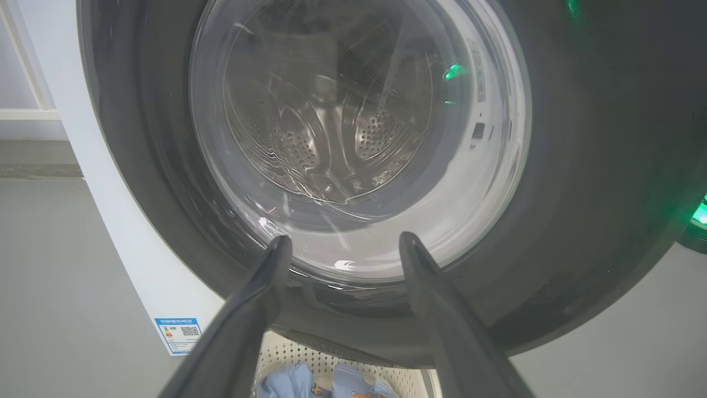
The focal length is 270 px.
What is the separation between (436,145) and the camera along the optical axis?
36.3cm

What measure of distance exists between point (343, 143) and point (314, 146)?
0.039m

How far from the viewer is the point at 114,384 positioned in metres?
0.453

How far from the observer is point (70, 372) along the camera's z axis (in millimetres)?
457

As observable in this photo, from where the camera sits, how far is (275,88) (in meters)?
0.319

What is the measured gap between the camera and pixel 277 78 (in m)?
0.313

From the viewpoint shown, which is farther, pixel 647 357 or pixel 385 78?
pixel 647 357

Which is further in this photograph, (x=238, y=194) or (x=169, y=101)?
(x=238, y=194)

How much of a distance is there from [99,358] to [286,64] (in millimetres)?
638

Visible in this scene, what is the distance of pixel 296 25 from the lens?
281 millimetres

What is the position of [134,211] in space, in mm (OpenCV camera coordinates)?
(-270, 24, 330)

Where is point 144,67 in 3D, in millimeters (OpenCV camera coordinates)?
(-191, -115, 243)

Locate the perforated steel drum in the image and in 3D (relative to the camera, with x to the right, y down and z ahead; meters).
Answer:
(332, 138), at (-0.027, -0.071, 0.360)

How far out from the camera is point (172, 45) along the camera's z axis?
0.245 metres

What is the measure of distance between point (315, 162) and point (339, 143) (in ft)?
0.138

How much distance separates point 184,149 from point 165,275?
0.209 metres

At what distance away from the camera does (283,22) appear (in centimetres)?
27.7
